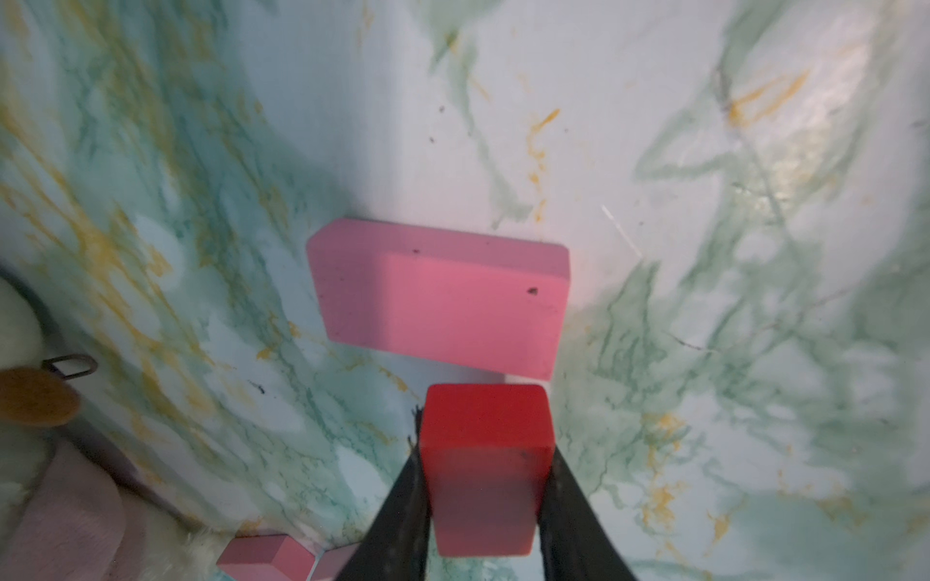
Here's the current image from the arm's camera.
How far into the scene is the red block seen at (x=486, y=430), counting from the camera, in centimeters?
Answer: about 7.3 cm
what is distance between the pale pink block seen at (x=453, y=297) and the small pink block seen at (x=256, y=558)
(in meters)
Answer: about 0.239 m
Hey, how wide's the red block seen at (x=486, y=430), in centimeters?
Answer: about 2.9 cm
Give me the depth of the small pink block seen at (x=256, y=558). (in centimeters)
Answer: about 19.8 cm
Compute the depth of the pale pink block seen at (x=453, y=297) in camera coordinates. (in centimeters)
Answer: about 7.4 cm
